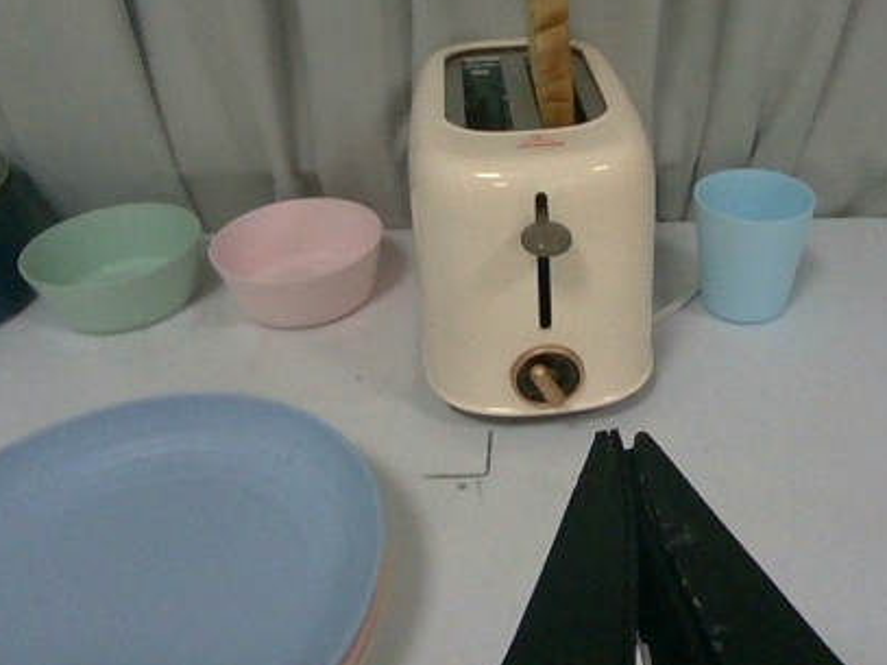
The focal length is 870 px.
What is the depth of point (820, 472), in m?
0.452
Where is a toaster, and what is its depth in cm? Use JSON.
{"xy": [532, 216], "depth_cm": 42.7}
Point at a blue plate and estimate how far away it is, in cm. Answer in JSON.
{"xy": [140, 587], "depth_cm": 39.2}
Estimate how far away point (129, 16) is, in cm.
58.9
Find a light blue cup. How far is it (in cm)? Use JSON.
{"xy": [742, 293], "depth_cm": 56.5}
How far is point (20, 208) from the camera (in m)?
0.608
